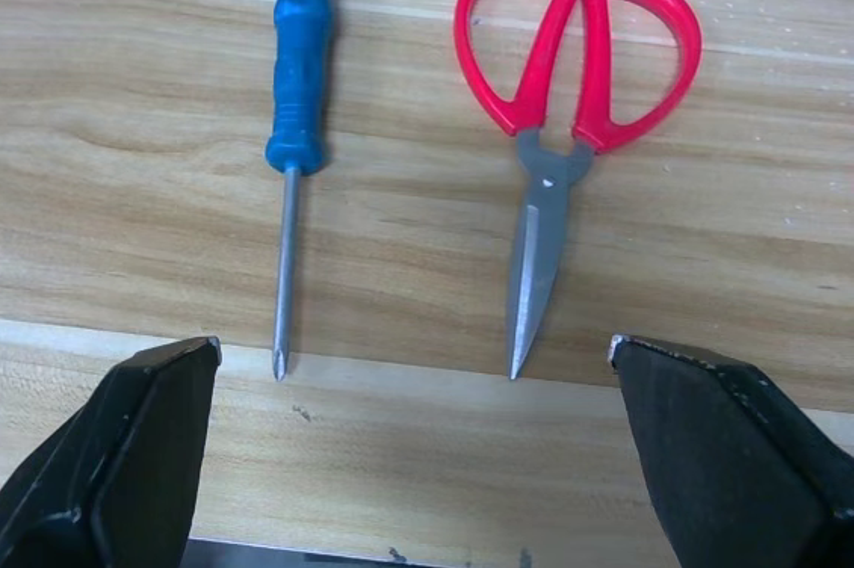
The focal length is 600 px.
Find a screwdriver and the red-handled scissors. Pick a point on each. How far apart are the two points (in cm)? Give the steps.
Screwdriver: pixel (301, 14), depth ≈ 20.2 cm
Red-handled scissors: pixel (553, 172), depth ≈ 19.4 cm
Difference across the image ≈ 10.0 cm
Depth difference = 20.2 - 19.4 = 0.8 cm
Straight-line distance = √(difference across the image² + depth difference²) = √(10.0² + 0.8²) = 10.0 cm
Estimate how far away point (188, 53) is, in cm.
21.4
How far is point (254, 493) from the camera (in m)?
0.17
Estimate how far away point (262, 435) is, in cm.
17.4
